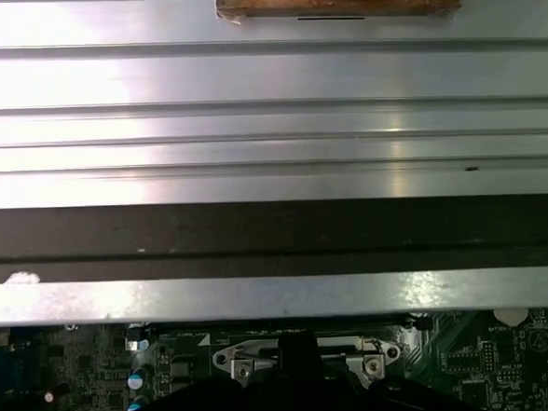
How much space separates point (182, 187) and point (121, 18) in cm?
11.7

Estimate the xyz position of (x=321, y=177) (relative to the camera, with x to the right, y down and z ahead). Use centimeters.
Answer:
(3.1, -1.8, 24.2)

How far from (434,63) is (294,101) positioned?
0.097 meters

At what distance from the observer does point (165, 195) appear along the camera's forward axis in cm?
23.9

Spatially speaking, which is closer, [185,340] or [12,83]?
[185,340]

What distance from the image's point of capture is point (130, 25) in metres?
0.238

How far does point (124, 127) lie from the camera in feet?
0.785

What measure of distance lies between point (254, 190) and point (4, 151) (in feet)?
0.539

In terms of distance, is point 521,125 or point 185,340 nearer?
point 185,340

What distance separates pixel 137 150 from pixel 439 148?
19.9 centimetres

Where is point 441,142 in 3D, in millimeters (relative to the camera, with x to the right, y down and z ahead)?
(111, -42, 245)

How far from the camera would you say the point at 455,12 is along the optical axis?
24.4cm

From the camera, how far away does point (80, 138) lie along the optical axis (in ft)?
0.783

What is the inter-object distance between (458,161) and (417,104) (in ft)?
0.153

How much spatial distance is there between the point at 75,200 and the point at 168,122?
78mm

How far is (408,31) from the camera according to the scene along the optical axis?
24.3 cm

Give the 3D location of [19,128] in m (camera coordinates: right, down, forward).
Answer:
(-0.165, -0.050, 0.238)

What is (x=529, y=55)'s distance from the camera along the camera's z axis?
9.63 inches

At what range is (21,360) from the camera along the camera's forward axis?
196 mm

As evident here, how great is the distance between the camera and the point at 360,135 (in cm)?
24.3
